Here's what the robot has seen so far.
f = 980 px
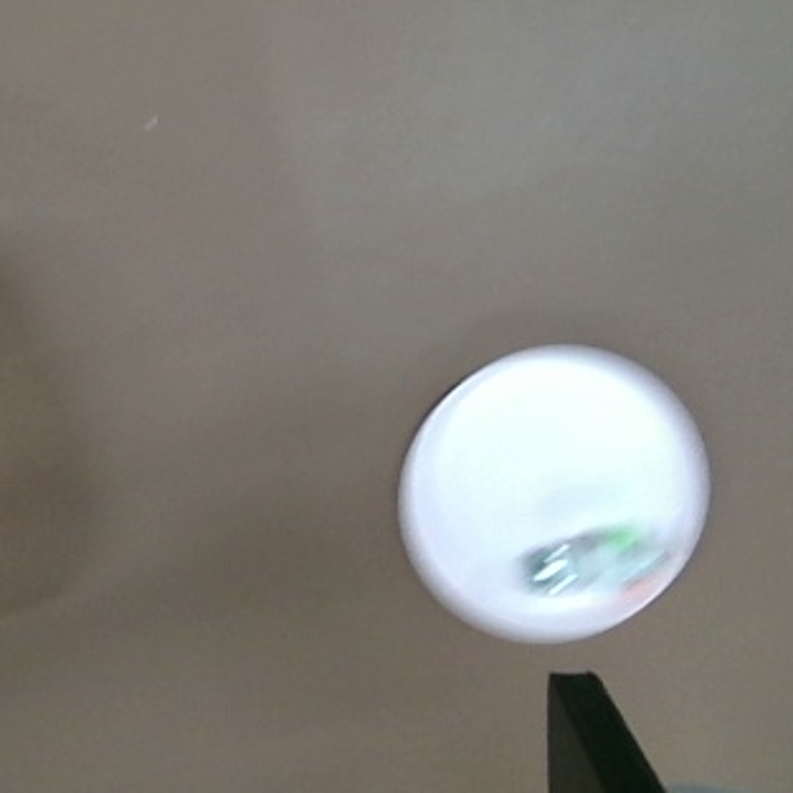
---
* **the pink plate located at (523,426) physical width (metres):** 0.195
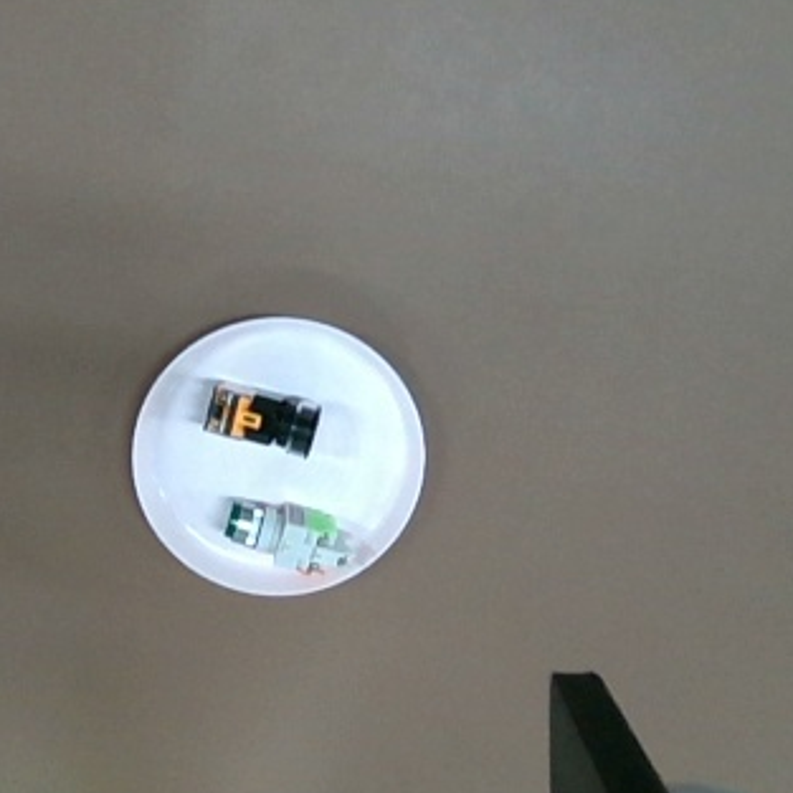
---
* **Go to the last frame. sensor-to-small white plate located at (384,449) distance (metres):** 0.630
